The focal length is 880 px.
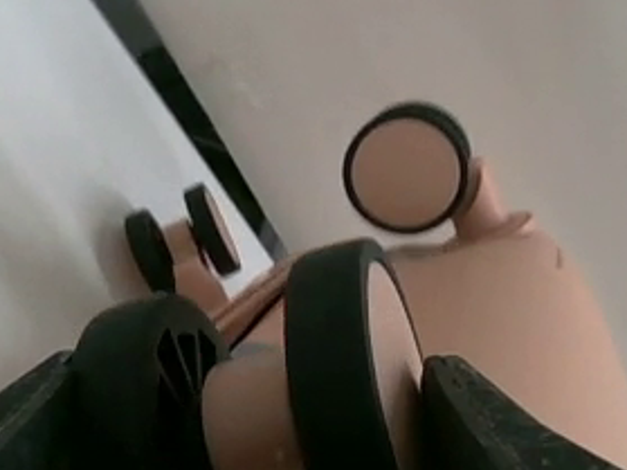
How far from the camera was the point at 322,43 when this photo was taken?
0.60 m

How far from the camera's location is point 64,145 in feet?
1.58

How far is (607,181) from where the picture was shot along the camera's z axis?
24.87 inches

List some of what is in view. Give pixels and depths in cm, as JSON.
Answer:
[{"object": "black twin caster wheel", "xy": [347, 399], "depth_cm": 11.4}]

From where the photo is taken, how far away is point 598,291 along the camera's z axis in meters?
0.69

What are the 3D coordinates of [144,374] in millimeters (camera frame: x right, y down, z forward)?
(-23, 19, 121)

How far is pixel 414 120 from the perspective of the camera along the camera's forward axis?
0.36 m

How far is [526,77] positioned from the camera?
0.60 meters

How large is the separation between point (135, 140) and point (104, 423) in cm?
44.8

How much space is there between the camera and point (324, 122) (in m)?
0.64

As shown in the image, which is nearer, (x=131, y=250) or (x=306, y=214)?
(x=131, y=250)

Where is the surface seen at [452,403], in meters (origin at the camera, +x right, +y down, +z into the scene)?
(0.019, 0.023, 0.118)

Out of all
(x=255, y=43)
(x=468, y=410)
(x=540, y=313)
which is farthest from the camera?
(x=255, y=43)

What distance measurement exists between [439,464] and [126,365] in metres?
0.05

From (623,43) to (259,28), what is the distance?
0.24 metres

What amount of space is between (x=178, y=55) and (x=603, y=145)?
0.994ft

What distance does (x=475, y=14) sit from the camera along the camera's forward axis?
1.899ft

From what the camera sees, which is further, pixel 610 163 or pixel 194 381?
pixel 610 163
